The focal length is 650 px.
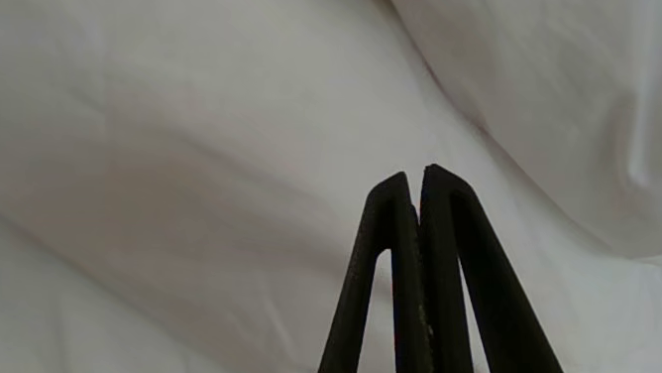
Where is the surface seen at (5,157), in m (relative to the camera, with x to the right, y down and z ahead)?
(-0.091, -0.008, 0.184)

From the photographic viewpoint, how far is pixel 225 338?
208 millimetres

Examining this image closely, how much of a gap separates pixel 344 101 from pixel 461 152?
0.148ft

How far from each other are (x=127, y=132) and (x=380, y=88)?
0.248ft

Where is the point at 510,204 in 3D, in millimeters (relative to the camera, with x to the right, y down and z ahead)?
(62, 6, 221)

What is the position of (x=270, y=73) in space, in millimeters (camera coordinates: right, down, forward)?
(-17, -32, 185)

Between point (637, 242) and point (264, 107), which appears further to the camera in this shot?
point (637, 242)

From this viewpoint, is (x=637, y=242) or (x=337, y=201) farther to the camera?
(x=637, y=242)

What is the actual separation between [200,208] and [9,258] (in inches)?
3.08

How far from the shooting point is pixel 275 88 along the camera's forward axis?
18.4cm

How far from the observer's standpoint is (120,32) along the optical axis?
0.563 ft

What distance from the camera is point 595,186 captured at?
207 mm

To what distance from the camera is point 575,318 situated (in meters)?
0.238

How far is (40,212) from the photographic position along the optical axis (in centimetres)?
19.3

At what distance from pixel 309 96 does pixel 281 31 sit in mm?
21

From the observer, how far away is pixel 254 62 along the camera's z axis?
18.3 centimetres

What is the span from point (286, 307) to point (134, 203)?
0.177ft

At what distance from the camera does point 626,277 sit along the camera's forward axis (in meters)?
0.261

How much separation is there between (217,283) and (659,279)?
202 mm

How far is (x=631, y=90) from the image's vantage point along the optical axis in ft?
0.584
